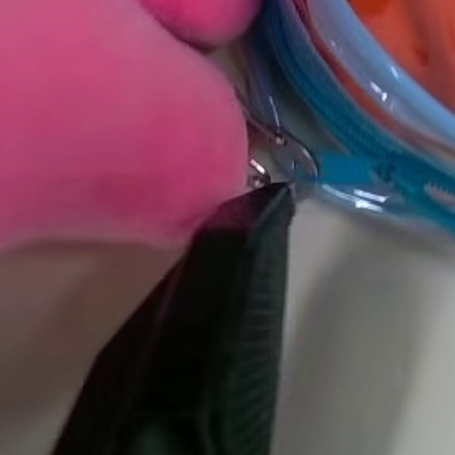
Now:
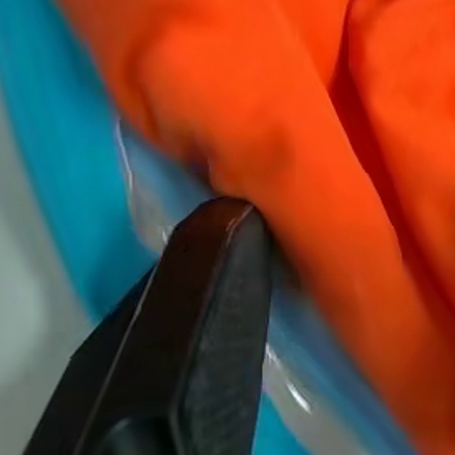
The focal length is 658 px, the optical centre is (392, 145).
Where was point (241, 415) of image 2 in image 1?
on the gripper
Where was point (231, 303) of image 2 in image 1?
on the gripper
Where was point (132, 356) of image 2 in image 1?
on the gripper
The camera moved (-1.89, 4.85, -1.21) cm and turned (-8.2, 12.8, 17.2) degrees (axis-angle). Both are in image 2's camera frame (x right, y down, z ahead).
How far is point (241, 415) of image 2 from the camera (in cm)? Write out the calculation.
Same point in image 1: it moves with the camera, so can't triangulate
Estimated depth: about 7.5 cm
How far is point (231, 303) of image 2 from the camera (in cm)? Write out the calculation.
Same point in image 1: it moves with the camera, so can't triangulate
Estimated depth: about 7.4 cm
